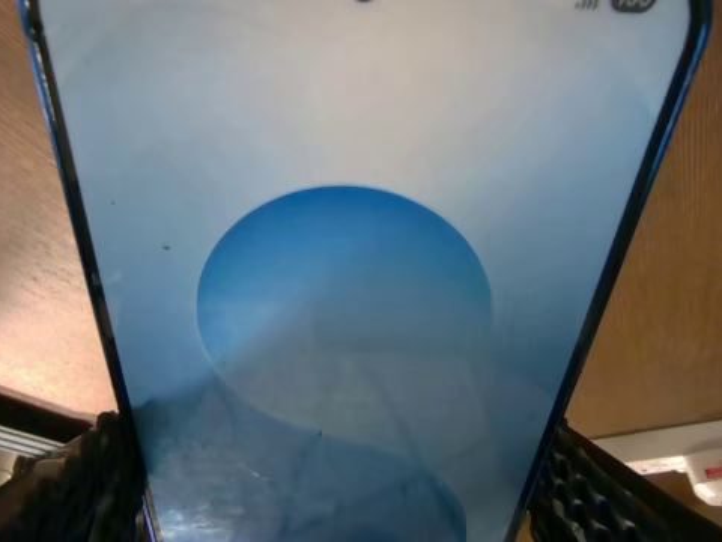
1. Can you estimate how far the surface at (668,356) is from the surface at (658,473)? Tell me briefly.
Estimated: 193 millimeters.
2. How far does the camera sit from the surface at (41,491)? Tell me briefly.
64 millimeters from the camera.
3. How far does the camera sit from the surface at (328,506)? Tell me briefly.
Approximately 87 millimeters.
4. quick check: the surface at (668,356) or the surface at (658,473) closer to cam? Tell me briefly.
The closer one is the surface at (668,356).
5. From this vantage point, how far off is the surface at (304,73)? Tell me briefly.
54 millimeters or so.
